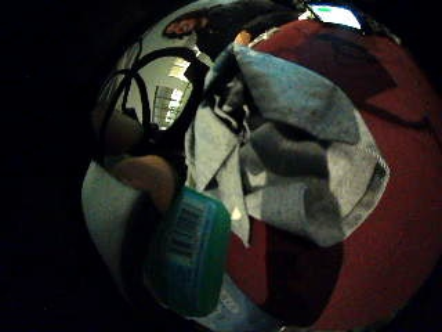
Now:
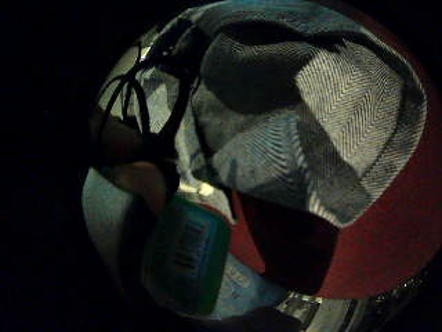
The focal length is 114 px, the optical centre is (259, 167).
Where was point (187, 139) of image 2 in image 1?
[230, 177]
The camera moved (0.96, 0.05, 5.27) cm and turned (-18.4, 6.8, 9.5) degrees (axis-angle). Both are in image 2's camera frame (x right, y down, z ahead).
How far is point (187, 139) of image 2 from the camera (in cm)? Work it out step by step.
Same point in image 1: (230, 177)
Lens distortion: too large to triangulate
Depth by eye ≈ 9.2 cm
